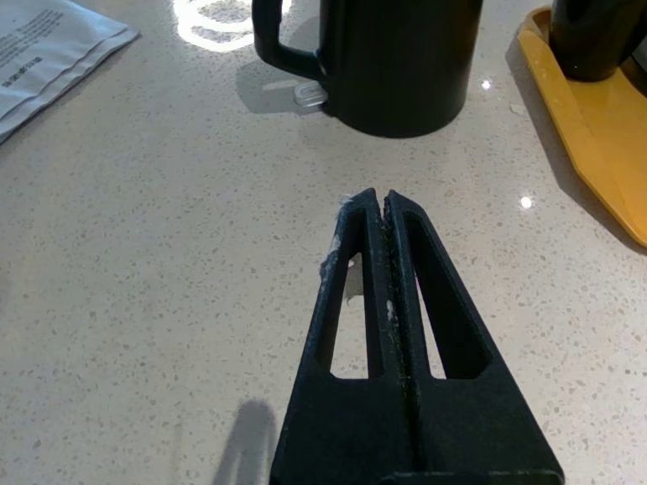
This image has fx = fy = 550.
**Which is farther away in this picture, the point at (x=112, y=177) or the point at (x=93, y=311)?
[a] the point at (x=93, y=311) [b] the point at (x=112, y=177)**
[b]

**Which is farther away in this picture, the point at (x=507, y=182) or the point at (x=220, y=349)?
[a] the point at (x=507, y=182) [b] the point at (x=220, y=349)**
[a]

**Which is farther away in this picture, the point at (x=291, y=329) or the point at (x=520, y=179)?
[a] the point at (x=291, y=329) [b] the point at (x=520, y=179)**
[b]

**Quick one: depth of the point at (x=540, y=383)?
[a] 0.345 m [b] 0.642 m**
[a]

